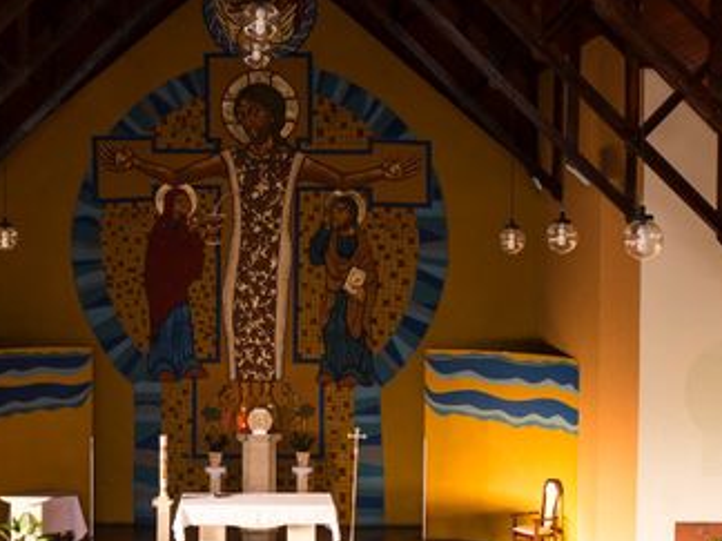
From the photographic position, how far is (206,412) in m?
21.6

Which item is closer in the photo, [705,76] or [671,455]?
[705,76]

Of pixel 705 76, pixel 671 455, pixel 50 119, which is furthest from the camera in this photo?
pixel 50 119

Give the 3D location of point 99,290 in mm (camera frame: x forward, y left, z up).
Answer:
(21492, 3423, -261)

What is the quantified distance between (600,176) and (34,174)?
28.4ft

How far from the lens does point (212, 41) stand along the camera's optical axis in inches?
844

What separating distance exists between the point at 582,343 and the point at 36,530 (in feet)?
21.3

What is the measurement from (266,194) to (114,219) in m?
2.01

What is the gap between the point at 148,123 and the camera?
2142 centimetres

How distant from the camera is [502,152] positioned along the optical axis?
2165 centimetres

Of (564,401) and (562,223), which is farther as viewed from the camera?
(564,401)

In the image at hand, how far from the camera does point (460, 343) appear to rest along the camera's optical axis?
858 inches

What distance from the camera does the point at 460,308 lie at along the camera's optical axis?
2181 cm

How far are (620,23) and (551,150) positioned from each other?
29.3 feet

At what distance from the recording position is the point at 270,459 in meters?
20.6

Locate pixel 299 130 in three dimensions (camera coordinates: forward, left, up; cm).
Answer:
(2157, 80, 183)

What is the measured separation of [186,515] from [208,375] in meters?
3.95

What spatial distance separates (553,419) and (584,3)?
6002mm

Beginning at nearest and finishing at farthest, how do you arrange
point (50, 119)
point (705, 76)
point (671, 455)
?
point (705, 76), point (671, 455), point (50, 119)

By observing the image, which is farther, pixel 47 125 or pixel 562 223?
pixel 47 125

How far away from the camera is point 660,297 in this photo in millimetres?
17415

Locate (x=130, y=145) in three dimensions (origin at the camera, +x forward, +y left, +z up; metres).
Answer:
(21.45, 3.00, 1.63)

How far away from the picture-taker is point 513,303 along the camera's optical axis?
21.8 metres
